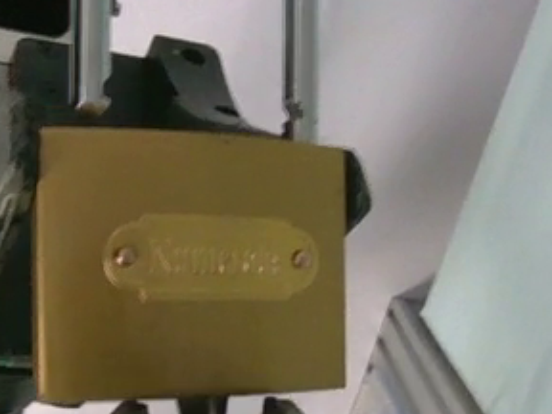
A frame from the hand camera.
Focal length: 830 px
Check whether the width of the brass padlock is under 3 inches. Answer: Yes
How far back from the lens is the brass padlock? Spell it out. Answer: Five inches
